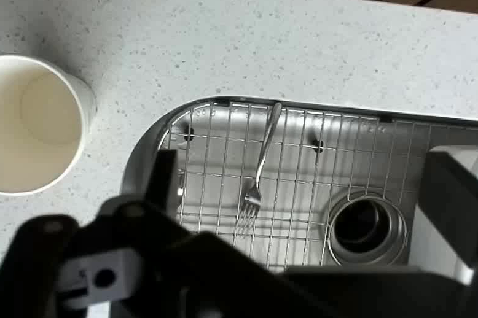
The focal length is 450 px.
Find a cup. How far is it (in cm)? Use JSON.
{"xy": [17, 113], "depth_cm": 37.5}
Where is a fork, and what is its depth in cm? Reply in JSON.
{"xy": [252, 196], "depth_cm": 64.7}
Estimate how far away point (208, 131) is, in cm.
63.8
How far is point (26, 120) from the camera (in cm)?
38.3
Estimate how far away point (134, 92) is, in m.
0.403
